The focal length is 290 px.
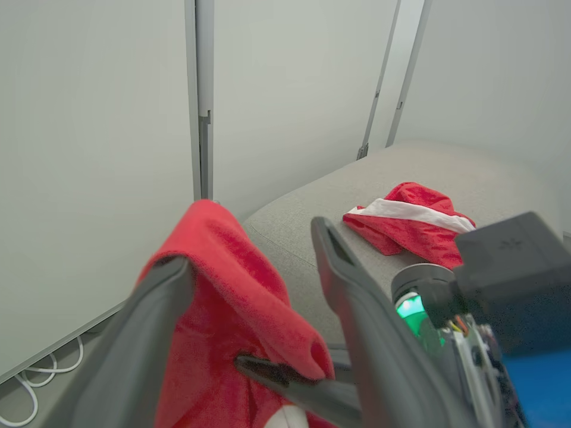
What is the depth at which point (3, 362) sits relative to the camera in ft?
1.631

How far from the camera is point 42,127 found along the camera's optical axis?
42.2cm

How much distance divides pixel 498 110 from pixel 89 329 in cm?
156.5

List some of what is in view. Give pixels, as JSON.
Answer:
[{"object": "red fabric", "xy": [225, 279]}]

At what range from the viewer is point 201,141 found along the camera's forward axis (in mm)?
707

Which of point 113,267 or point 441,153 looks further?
point 441,153

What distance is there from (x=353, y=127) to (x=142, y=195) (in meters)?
1.094

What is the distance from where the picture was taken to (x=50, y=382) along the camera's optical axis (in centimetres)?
57.6

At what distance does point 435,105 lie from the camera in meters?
1.323

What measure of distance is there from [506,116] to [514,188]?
1.813 feet

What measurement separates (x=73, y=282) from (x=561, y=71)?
5.281ft

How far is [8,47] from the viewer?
13.88 inches

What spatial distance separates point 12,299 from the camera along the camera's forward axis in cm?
47.4

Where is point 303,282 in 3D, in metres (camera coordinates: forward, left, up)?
(0.489, -0.028, -0.114)

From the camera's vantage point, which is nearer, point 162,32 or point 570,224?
point 162,32

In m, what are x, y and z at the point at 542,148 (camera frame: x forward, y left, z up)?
(1.143, -0.991, 0.254)

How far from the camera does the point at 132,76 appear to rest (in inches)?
20.06

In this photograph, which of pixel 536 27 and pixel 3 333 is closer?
pixel 3 333
